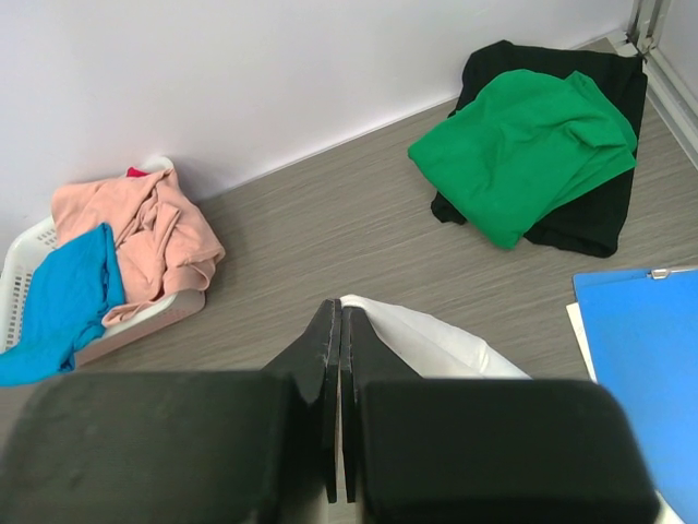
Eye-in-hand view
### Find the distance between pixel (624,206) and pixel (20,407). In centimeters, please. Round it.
Around 93 cm, point to point.

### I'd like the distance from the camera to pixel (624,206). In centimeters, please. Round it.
It's roughly 46 cm from the lens.

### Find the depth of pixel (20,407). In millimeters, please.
704 mm from the camera.

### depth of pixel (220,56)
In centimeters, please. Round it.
Estimated at 52 cm.

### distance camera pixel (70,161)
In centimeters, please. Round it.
Its depth is about 63 cm.

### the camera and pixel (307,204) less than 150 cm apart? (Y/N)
Y

